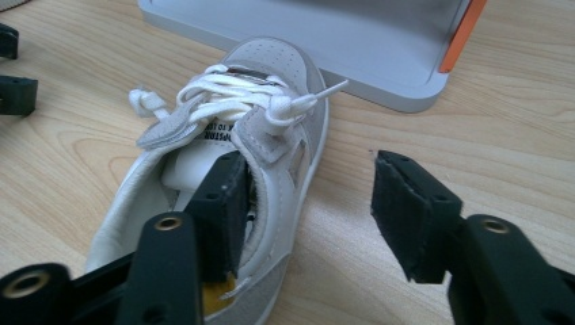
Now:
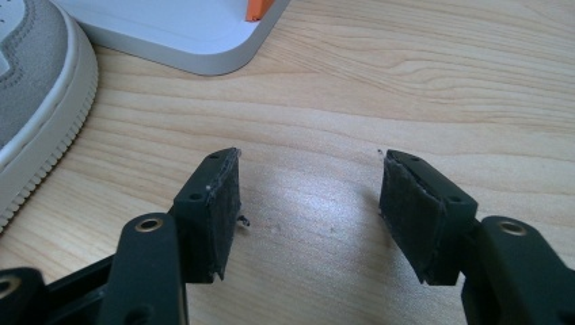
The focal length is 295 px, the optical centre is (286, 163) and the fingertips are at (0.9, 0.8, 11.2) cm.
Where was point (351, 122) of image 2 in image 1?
[529, 159]
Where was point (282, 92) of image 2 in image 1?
[467, 130]
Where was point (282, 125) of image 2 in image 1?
[473, 157]
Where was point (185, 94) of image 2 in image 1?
[390, 125]
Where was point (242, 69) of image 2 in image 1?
[430, 109]
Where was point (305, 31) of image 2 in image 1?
[475, 80]
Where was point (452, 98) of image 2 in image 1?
out of view
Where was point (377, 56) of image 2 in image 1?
[541, 105]
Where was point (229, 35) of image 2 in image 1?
[428, 84]
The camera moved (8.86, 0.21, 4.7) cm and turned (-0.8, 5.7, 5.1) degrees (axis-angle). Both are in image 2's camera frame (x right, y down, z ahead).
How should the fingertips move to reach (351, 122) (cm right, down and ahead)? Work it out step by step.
In image 1: (529, 159)
Lens distortion: small
With the camera's turn undone = (529, 159) rotated by (0.8, -5.7, -5.1) degrees = (482, 136)
Disparity in x = 482 - 351 = 131 px
Pixels from centre = 482 - 286 = 196 px
Depth = (focal length × move right - pixels from centre × move ahead) / disparity = (295 × 8.86 - 196 × 4.7) / 131 = (2613.7 - 921.2) / 131 = 1692.5 / 131 = 12.9 cm
Right of the camera = (x - centre x) × depth / focal length = (351 - 286) × 12.9 / 295 = 2.8 cm
Down from the camera = (y - centre y) × depth / focal length = (122 - 163) × 12.9 / 295 = -1.8 cm
Offset = (right, down, depth) - fingertips = (2.8, -1.8, 12.9) - (0.9, 0.8, 11.2) = (1.9, -2.6, 1.7) cm
Would the fingertips close on that exact spot? no
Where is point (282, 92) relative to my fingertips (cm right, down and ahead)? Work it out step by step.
In image 1: (467, 130)
Lens distortion: small
With the camera's turn undone = (467, 130) rotated by (0.8, -5.7, -5.1) degrees = (426, 114)
Disparity in x = 426 - 282 = 144 px
Pixels from centre = 426 - 286 = 140 px
Depth = (focal length × move right - pixels from centre × move ahead) / disparity = (295 × 8.86 - 140 × 4.7) / 144 = (2613.7 - 658) / 144 = 1955.7 / 144 = 13.6 cm
Right of the camera = (x - centre x) × depth / focal length = (282 - 286) × 13.6 / 295 = -0.2 cm
Down from the camera = (y - centre y) × depth / focal length = (92 - 163) × 13.6 / 295 = -3.3 cm
Offset = (right, down, depth) - fingertips = (-0.2, -3.3, 13.6) - (0.9, 0.8, 11.2) = (-1.1, -4.1, 2.4) cm
Would the fingertips close on that exact spot? no
